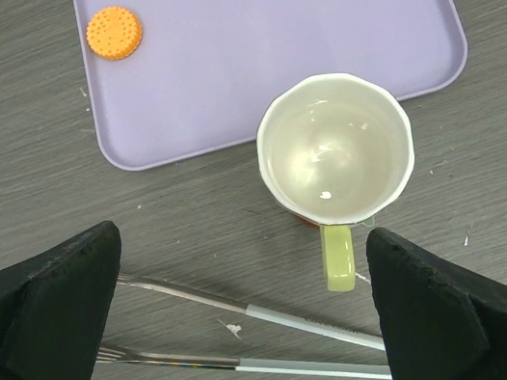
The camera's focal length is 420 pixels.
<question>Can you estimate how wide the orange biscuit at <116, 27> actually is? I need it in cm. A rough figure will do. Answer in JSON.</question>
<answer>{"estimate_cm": 5}</answer>
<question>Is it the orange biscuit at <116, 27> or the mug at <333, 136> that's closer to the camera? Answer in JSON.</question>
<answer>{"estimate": "mug"}</answer>
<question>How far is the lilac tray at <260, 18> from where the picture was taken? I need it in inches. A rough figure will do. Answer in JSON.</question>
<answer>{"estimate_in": 14}</answer>
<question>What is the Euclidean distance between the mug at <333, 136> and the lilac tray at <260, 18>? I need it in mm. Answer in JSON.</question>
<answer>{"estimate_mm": 128}</answer>
